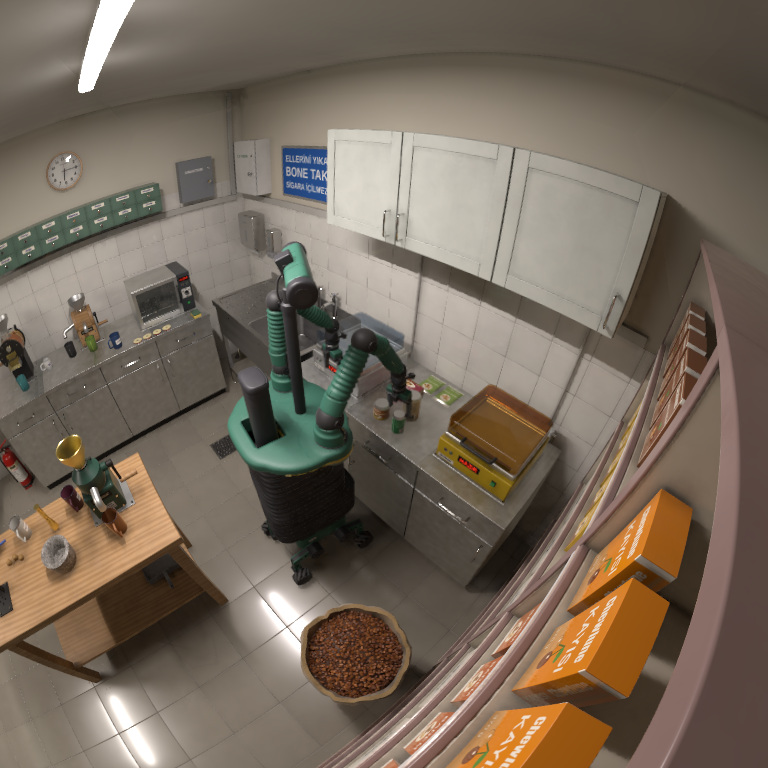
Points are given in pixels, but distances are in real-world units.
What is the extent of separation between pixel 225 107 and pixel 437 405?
2.963 meters

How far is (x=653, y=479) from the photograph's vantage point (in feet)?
1.300

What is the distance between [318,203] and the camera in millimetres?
2294

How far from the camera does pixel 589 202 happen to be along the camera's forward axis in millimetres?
925

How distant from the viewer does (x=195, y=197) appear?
253.6cm

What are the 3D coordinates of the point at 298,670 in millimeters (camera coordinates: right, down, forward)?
(-468, 1570, 1565)

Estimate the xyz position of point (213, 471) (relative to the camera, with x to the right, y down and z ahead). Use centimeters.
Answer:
(-130.9, 67.2, 258.1)

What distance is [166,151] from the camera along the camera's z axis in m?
2.193

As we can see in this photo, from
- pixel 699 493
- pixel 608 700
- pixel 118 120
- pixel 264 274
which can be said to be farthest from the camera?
pixel 264 274

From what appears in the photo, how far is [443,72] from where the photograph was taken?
126.4 cm

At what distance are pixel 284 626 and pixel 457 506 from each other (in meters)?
1.244

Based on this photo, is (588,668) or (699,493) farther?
(699,493)

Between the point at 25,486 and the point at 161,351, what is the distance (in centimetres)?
190.6

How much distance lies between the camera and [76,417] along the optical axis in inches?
84.19

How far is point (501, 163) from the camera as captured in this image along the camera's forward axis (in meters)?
1.061

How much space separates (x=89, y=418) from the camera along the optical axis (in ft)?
7.330

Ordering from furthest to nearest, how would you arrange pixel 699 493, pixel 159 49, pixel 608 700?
pixel 159 49 > pixel 699 493 > pixel 608 700

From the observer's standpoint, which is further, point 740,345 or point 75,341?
point 75,341

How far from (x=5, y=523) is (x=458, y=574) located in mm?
3660

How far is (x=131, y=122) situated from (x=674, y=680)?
340.5 cm

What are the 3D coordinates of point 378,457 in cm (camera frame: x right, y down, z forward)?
(-2.8, 37.2, 184.8)

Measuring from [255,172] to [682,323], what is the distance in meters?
2.863
